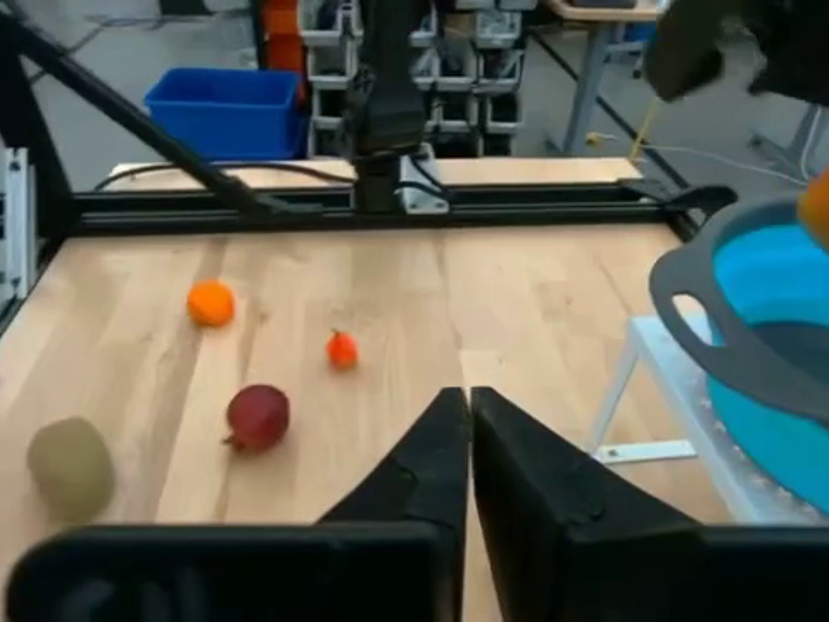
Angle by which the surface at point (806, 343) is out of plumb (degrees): 85 deg
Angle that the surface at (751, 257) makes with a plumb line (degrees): 33 deg
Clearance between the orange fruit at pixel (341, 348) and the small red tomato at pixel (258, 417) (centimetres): 7 cm
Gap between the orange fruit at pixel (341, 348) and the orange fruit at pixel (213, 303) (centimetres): 11 cm
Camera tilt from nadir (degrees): 49 deg
